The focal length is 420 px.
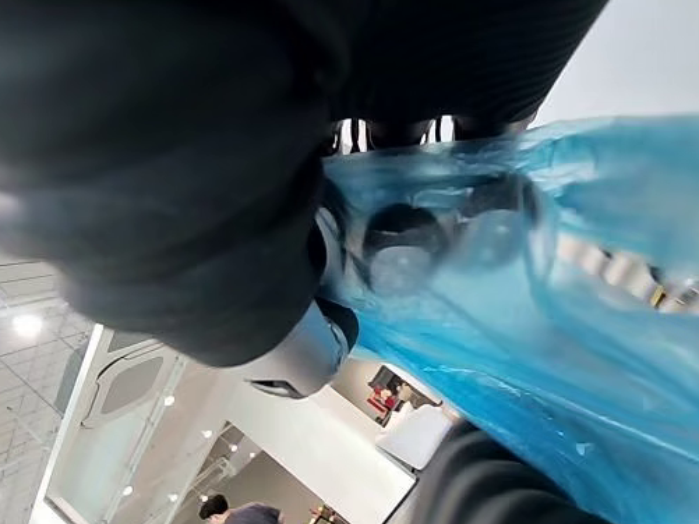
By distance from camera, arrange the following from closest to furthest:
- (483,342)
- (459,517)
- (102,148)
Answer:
1. (102,148)
2. (483,342)
3. (459,517)

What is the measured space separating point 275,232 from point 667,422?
0.563ft

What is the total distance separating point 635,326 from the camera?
0.494ft

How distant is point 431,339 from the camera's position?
0.122 metres

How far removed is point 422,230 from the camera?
0.099 m

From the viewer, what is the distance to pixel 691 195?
0.122 meters

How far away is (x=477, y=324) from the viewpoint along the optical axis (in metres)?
0.122

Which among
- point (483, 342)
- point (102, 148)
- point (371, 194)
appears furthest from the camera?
point (483, 342)

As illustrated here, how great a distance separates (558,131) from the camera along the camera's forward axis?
0.331ft

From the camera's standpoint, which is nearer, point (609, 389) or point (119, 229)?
point (119, 229)

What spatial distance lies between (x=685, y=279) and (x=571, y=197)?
0.213 ft

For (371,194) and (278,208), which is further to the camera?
(371,194)

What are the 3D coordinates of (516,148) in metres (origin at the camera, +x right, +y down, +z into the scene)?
(0.038, -0.026, 0.095)

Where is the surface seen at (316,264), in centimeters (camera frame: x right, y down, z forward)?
(-0.7, 0.0, 8.3)

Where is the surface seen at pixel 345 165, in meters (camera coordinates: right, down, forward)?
(-0.001, -0.022, 0.095)

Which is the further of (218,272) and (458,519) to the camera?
(458,519)

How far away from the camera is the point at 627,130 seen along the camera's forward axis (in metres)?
0.109

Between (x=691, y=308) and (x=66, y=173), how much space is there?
191 millimetres

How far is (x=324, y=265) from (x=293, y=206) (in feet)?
0.092

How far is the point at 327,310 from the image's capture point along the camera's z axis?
10.7cm

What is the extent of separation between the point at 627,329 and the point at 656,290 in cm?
1.7

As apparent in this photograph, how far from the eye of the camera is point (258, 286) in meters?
0.067
